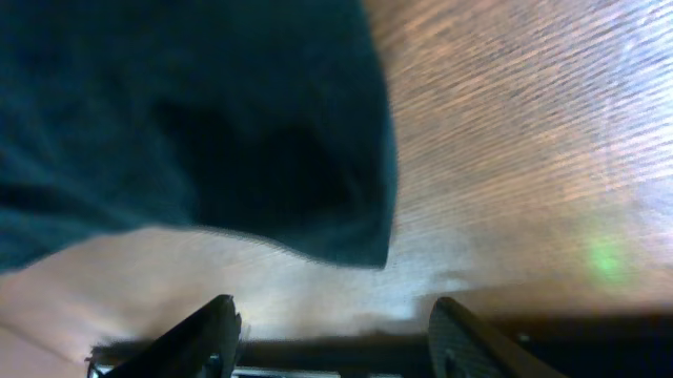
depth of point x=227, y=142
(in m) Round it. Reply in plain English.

The camera sees point x=227, y=142 at a depth of 0.12 metres.

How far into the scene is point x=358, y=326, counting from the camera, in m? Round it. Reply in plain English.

Seen from the camera, point x=358, y=326 lies at a depth of 0.20 metres.

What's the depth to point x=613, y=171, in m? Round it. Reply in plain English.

Measured from the camera, point x=613, y=171 is 0.09 metres away.

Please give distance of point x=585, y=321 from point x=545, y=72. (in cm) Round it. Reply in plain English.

From point x=585, y=321 to point x=545, y=72 it is 11 centimetres.

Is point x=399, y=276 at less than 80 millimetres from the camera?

no

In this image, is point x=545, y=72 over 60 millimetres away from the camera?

yes

